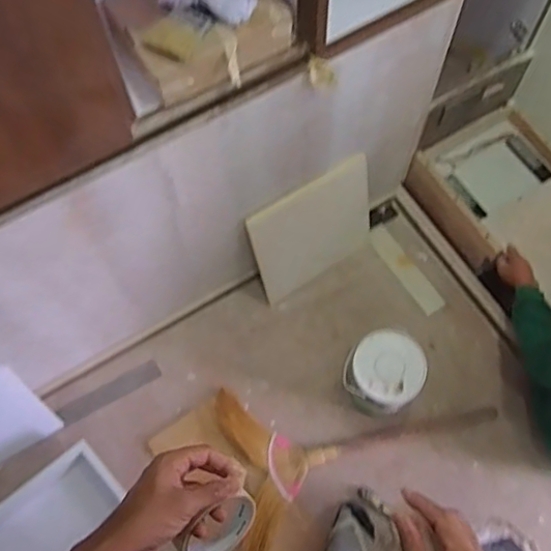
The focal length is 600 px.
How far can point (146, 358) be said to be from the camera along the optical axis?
159.5 centimetres

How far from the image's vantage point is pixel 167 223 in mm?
1266

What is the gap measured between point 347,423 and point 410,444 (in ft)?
0.553

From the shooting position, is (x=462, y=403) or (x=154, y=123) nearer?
(x=154, y=123)

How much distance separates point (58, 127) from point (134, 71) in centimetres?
16.3

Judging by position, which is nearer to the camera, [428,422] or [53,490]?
[53,490]

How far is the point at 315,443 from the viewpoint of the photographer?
153.2 cm

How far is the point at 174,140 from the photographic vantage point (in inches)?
42.47

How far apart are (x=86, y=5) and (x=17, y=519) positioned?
1088 mm

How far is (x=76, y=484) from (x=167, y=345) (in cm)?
40.5

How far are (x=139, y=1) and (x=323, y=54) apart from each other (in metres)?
0.334

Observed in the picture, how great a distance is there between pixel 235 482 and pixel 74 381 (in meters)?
1.064

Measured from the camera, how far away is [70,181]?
1.029 meters

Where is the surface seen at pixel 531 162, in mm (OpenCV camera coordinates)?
(710, -314, 1666)

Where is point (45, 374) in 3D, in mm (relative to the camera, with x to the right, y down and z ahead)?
(-559, 240, 1462)

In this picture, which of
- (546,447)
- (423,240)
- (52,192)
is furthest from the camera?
(423,240)

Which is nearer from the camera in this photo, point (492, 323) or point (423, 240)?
point (492, 323)

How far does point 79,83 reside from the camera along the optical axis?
0.874 m

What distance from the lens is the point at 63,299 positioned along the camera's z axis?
130.5 centimetres

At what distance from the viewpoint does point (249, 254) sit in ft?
5.071

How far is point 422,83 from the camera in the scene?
135.8 centimetres

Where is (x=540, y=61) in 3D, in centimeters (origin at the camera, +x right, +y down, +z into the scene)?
(69.6, -56.1, 158.6)

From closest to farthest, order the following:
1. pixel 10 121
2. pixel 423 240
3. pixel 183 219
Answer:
1. pixel 10 121
2. pixel 183 219
3. pixel 423 240
